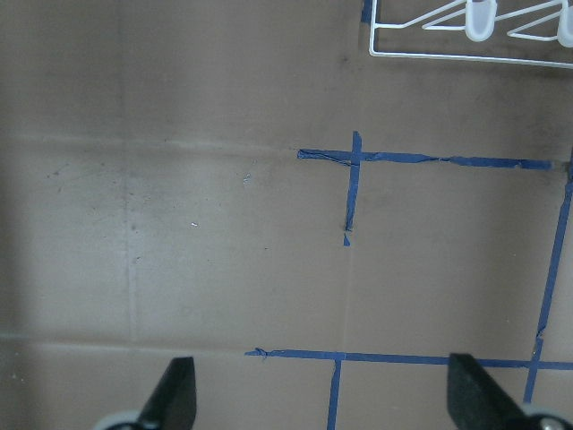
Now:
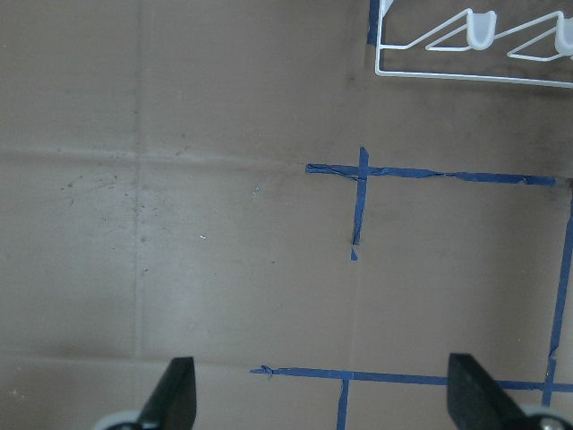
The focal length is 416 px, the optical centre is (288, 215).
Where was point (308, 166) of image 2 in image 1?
[300, 151]
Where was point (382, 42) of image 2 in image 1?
[377, 21]
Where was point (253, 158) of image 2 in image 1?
[244, 143]
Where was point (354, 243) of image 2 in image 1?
[346, 229]
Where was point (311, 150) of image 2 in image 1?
[303, 136]
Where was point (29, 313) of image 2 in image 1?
[23, 300]
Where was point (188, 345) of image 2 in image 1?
[183, 330]
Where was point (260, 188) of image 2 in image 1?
[251, 175]
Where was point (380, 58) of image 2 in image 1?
[374, 38]
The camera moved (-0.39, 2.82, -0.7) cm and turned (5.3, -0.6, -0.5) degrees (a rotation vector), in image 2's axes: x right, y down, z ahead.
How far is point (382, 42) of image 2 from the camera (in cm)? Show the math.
In image 1: (377, 21)
Lens distortion: small
With the camera's turn undone = (377, 21) rotated by (-5.3, 0.6, 0.5) degrees = (380, 66)
Shift in y = 66 - 42 = 24 px
Pixels from centre = 66 - 215 = -149 px
Depth = (focal length × move down - pixels from centre × move ahead) / shift = (416 × 2.82 - (-149) × (-0.7)) / 24 = (1173.12 - 104.3) / 24 = 1068.82 / 24 = 44.5 cm
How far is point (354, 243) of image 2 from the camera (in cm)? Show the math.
In image 1: (346, 229)
Lens distortion: small
With the camera's turn undone = (346, 229) rotated by (-5.3, 0.6, 0.5) degrees = (351, 268)
Shift in y = 268 - 243 = 25 px
Pixels from centre = 268 - 215 = 53 px
Depth = (focal length × move down - pixels from centre × move ahead) / shift = (416 × 2.82 - 53 × (-0.7)) / 25 = (1173.12 - (-37.1)) / 25 = 1210.22 / 25 = 48.4 cm
